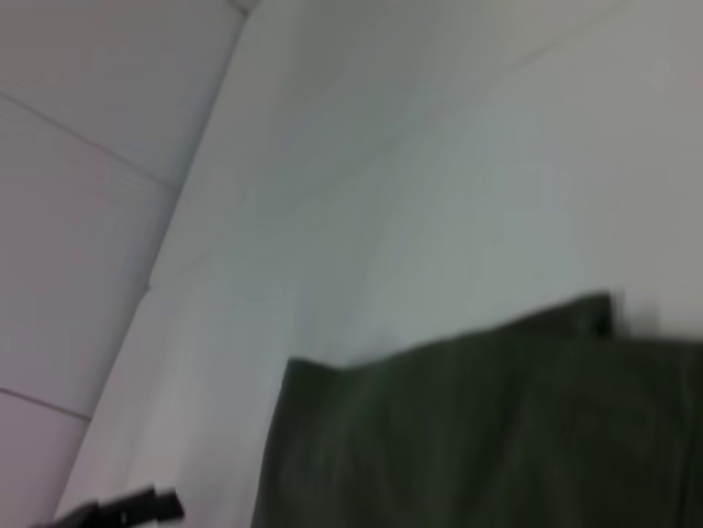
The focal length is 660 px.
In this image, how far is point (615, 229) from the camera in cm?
33.3

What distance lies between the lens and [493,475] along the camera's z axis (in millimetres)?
270

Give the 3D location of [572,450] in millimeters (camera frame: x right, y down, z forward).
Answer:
(81, 69, 252)

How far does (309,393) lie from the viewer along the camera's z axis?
1.319 ft

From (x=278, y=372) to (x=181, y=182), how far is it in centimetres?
63.9

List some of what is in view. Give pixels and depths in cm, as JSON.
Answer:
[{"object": "shirt", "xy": [494, 430], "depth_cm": 27.8}]

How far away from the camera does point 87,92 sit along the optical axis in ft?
3.363

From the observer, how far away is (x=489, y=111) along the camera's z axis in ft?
1.547

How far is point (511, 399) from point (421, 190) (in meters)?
0.243

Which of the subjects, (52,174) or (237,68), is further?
(237,68)

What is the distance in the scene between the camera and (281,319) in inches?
22.97

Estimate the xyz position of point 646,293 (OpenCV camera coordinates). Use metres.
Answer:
(0.130, 0.012, 0.302)

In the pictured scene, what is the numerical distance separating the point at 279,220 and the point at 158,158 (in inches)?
18.77

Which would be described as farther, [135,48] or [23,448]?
[135,48]

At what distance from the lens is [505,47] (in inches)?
19.44

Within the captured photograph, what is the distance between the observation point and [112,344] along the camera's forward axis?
97.1 centimetres

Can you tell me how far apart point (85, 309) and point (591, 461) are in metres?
0.857

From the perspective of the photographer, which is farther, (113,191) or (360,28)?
(113,191)
